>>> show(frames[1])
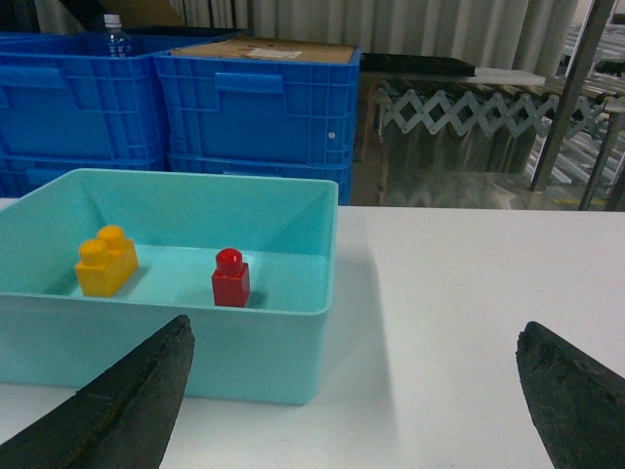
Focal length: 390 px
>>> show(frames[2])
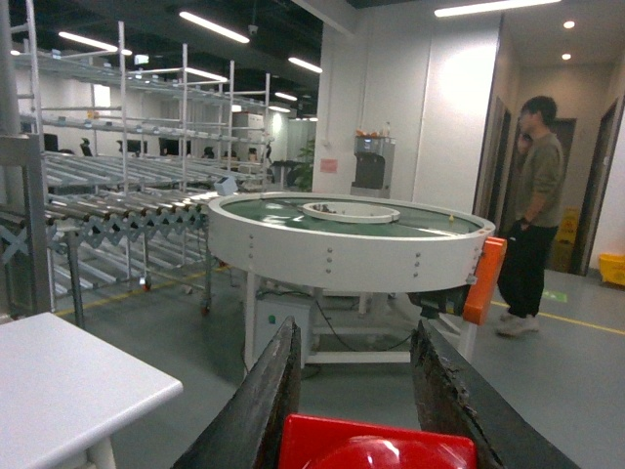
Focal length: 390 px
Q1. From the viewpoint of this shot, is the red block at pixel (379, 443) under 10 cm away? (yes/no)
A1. Yes

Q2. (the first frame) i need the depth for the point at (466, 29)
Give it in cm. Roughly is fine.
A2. 183 cm

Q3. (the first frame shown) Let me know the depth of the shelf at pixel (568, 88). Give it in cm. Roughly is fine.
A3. 118 cm

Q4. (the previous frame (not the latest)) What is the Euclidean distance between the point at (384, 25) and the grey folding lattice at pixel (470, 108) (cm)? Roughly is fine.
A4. 71 cm

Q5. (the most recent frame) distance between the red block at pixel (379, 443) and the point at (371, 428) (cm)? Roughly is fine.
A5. 1 cm

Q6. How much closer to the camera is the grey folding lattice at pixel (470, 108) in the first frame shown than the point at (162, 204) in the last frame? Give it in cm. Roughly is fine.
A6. 88 cm

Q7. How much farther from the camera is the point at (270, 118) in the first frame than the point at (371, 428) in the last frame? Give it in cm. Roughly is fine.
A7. 55 cm

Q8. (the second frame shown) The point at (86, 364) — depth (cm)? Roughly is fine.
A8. 72 cm

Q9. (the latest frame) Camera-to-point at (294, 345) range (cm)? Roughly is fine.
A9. 9 cm

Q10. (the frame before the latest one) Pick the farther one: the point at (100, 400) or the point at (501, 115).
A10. The point at (501, 115)

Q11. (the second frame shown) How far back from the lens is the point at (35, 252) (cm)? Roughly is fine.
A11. 116 cm

